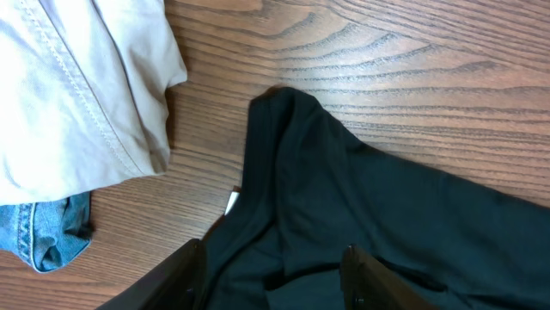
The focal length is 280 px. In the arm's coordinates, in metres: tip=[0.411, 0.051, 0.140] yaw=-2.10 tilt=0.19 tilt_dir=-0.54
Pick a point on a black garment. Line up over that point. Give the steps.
Black garment: pixel (333, 195)
Where the gripper would land: (274, 150)
Offset right in the image: about 0.051 m
Offset up in the image: about -0.039 m
Image right, in the arm's axes = (cos(yaw), sin(yaw)) = (cos(-2.10), sin(-2.10)) = (-0.505, -0.863)
Image up, in the arm's axes = (-sin(yaw), cos(yaw)) = (0.863, -0.505)
Move = offset right * image right + offset up * image up = 0.051 * (-0.505, -0.863) + (-0.039) * (0.863, -0.505) = (-0.059, -0.024) m
Target = tip + move = (0.411, 0.051) + (-0.059, -0.024) = (0.352, 0.027) m
Length of the move = sqrt((-0.059)^2 + (-0.024)^2) = 0.064 m
Already lined up (within 0.02 m)? 0.064 >= 0.02, so no
